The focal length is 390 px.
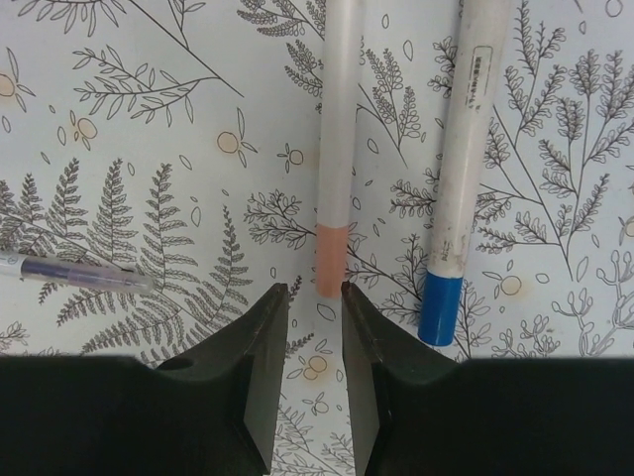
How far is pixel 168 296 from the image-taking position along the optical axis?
0.564 ft

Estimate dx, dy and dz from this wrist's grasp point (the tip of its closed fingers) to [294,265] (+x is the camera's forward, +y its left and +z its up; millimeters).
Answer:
(18, 8, 9)

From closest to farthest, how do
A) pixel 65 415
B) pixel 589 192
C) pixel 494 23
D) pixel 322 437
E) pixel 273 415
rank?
pixel 65 415 → pixel 273 415 → pixel 494 23 → pixel 589 192 → pixel 322 437

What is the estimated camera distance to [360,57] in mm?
141

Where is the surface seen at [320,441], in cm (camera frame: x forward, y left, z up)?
(19.4, -0.2, -10.0)

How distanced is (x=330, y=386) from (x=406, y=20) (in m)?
0.158

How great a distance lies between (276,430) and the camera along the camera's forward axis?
0.629 feet

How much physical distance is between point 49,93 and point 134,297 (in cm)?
8.8

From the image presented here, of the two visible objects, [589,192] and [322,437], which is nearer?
[589,192]

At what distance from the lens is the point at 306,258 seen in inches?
6.56

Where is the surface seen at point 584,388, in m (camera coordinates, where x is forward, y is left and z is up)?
(0.032, -0.022, -0.012)

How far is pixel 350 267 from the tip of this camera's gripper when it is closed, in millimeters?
25

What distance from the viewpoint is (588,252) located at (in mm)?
165

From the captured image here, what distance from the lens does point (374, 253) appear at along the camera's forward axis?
0.544 feet

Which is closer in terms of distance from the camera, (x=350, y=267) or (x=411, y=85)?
(x=411, y=85)

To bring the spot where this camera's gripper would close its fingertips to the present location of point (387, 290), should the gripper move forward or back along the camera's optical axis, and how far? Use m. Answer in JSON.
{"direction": "forward", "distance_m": 0.021}

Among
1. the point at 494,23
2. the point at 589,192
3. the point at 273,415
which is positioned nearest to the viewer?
the point at 273,415

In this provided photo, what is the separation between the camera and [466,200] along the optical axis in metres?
0.146

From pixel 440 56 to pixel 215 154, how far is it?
9.4cm

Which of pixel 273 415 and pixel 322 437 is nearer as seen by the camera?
pixel 273 415

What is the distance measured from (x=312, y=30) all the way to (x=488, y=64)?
6.4 centimetres

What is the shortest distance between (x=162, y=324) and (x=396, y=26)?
0.515ft

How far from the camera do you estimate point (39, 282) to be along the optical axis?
170 mm

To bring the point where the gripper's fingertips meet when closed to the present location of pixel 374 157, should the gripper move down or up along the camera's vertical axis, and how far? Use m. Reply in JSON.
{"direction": "up", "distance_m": 0.053}

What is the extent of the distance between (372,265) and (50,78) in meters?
0.147

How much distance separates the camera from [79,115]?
5.94 inches

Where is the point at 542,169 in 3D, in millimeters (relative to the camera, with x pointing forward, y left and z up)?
(155, -91, 29)
